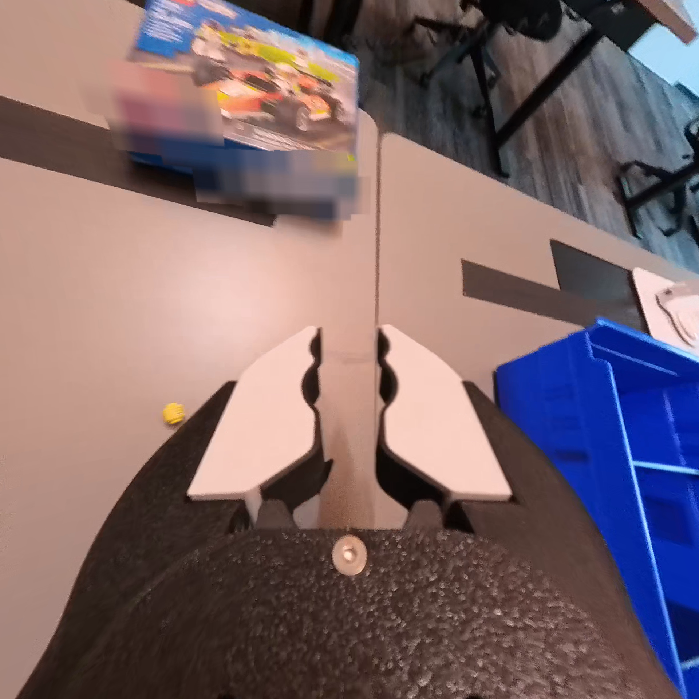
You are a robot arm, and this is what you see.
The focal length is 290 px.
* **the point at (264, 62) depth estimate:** 8.8 inches
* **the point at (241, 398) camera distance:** 3.4 inches
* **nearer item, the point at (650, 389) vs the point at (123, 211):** The point at (123, 211)
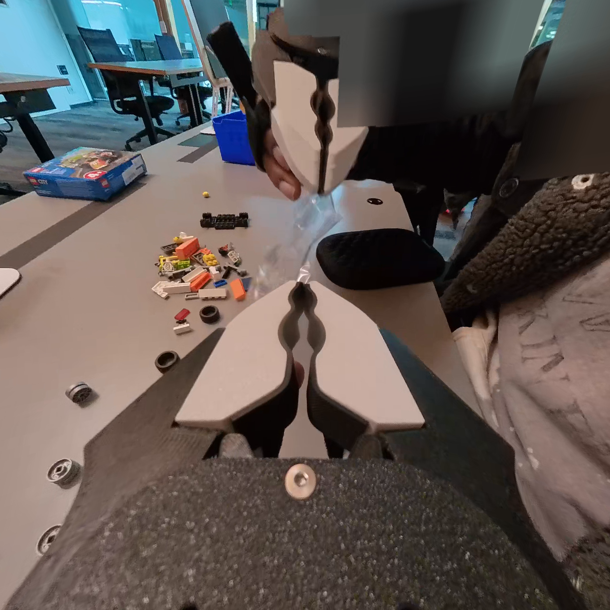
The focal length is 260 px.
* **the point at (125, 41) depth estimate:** 179.4 inches
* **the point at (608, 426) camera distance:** 6.1 inches
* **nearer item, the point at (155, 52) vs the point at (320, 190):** The point at (320, 190)
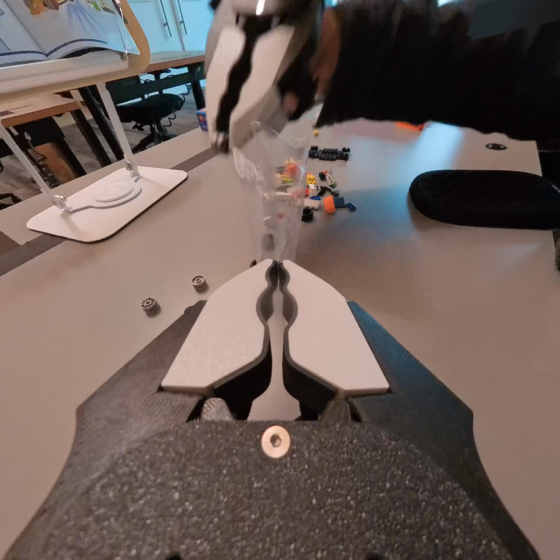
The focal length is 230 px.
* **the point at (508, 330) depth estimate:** 8.1 inches
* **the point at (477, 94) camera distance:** 10.4 inches
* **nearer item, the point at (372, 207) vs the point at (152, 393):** The point at (152, 393)
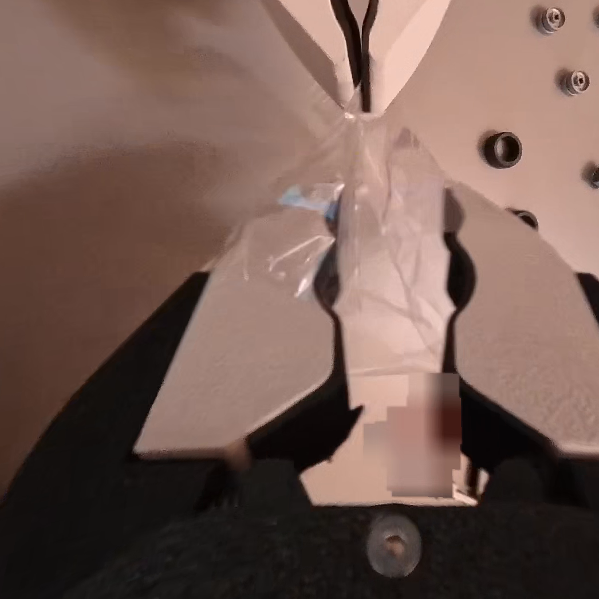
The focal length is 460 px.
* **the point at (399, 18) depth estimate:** 3.9 inches
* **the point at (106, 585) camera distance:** 2.3 inches
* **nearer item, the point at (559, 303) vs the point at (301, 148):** The point at (559, 303)
